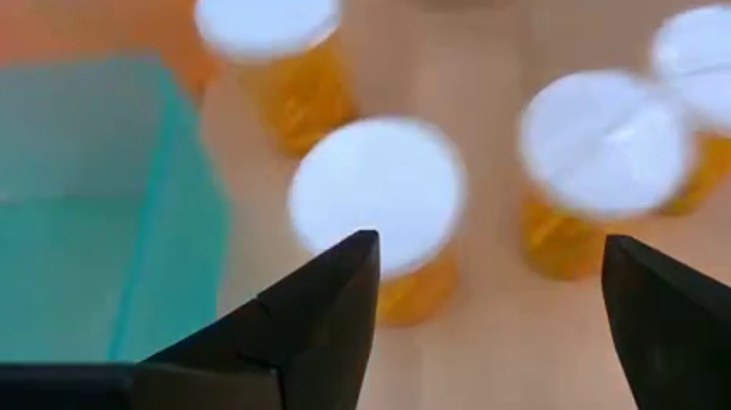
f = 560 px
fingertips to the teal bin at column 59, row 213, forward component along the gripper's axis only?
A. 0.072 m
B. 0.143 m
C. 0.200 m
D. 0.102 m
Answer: D
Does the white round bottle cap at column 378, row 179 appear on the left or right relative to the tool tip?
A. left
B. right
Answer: A
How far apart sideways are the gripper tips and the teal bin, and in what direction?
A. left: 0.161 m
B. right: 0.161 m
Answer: A
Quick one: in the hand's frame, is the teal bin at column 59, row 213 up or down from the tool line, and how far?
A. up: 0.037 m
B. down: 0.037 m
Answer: B
